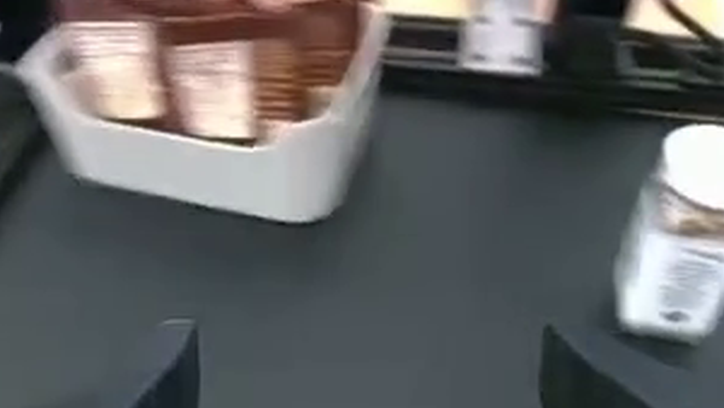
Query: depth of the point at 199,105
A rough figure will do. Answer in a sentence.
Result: The z-distance from the camera to the point at 199,105 is 44 cm.
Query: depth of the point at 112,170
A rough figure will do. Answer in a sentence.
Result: The z-distance from the camera to the point at 112,170 is 48 cm.
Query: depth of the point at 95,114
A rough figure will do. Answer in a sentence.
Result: The z-distance from the camera to the point at 95,114 is 47 cm.
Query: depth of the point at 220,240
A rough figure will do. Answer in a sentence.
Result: The z-distance from the camera to the point at 220,240 is 46 cm.
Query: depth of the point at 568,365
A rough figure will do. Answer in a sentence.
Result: The z-distance from the camera to the point at 568,365 is 10 cm.
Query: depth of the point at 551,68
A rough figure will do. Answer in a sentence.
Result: The z-distance from the camera to the point at 551,68 is 56 cm.
